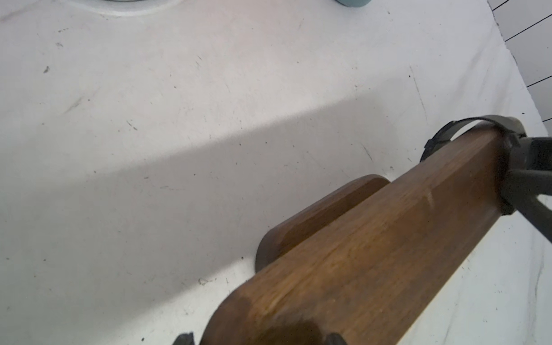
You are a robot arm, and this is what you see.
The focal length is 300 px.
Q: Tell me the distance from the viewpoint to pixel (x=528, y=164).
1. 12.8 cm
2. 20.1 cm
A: 2
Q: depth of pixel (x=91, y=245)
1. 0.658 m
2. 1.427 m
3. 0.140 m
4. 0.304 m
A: 3
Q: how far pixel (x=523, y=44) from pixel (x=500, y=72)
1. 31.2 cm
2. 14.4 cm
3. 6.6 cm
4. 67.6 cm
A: 2
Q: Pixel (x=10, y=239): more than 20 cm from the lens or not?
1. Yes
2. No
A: 2
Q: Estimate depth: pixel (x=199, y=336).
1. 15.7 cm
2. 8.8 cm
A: 1
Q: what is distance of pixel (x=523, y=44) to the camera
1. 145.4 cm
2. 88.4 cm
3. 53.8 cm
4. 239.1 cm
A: 3
